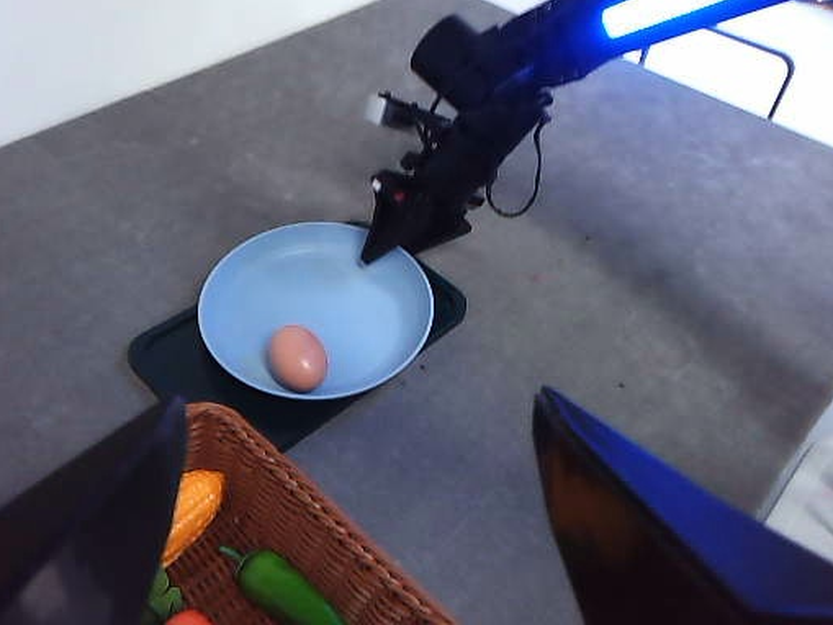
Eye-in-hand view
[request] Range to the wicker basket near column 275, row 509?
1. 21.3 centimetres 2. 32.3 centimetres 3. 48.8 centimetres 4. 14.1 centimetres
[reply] 3
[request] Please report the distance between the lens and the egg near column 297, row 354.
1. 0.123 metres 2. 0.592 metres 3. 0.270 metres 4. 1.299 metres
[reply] 2
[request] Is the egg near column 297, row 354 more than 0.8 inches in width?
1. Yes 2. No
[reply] 1
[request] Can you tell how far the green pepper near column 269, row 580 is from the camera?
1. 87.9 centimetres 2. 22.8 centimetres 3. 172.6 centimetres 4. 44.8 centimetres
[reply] 4
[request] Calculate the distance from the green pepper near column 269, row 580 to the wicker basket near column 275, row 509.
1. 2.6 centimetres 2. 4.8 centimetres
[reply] 2
